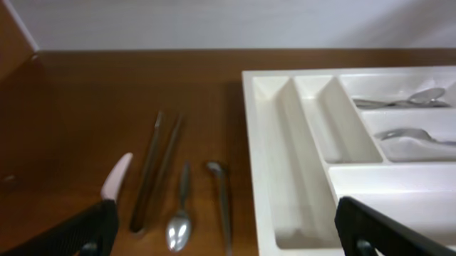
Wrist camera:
### How far left or right should I steer the arm to line up with the tray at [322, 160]?
[a] right: 122mm
[b] left: 122mm
a

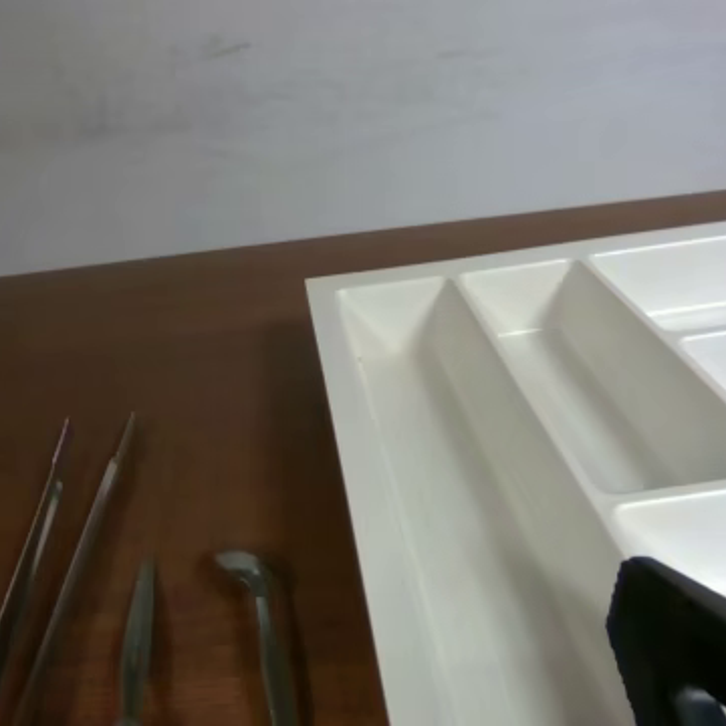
### How far left or right should I steer the arm to line up with the tray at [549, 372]?
[a] right: 149mm
[b] left: 149mm
a

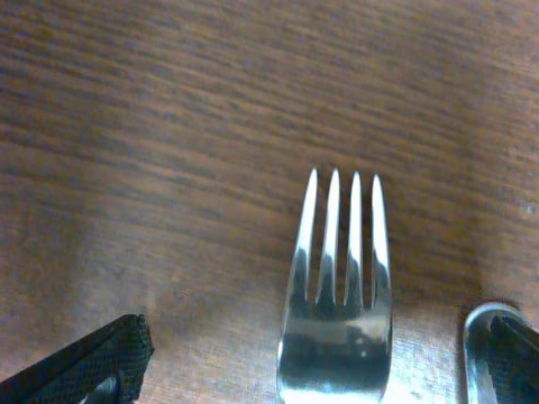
### How far left or right should I steer the arm to line up with the fork (millimetres)?
Right: 6mm.

